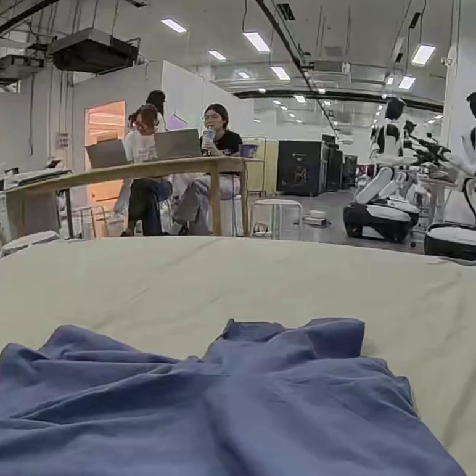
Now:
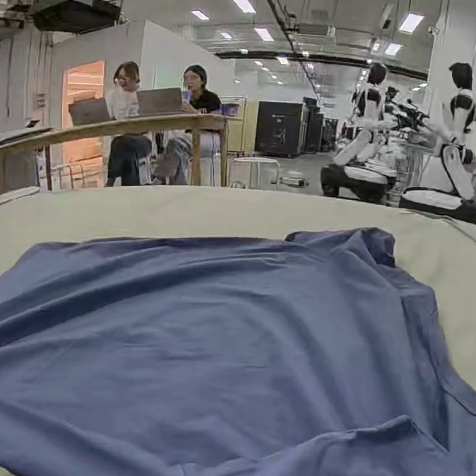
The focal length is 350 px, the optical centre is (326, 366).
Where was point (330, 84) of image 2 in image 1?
[348, 121]
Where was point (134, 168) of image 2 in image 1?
[155, 211]
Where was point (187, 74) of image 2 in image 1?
[208, 113]
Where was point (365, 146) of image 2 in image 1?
[387, 183]
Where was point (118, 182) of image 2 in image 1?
[137, 226]
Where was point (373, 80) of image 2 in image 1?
[391, 115]
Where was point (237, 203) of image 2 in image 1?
[253, 261]
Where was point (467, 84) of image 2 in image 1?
out of view
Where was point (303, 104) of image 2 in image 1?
[322, 142]
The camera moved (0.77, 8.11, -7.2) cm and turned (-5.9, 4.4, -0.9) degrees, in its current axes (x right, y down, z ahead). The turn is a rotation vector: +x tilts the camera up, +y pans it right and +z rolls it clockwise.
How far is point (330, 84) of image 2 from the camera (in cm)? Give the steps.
Match in image 1: (348, 121)
Lens distortion: too large to triangulate
Estimated depth ≈ 607.1 cm
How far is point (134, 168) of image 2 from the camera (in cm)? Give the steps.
Match in image 1: (155, 211)
Lens distortion: too large to triangulate
Estimated depth ≈ 212.5 cm
